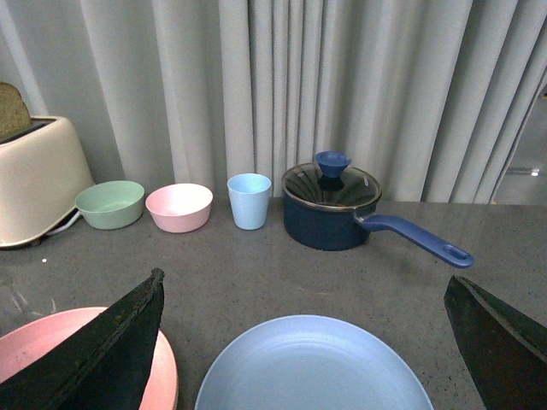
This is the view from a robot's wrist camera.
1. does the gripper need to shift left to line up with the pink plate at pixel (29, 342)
Yes
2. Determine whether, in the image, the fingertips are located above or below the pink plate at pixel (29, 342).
Above
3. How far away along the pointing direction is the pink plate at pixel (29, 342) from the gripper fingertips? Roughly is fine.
About 17 cm
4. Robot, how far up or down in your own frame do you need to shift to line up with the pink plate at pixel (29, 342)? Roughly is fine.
Down by 24 cm
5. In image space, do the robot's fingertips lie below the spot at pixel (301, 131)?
Yes
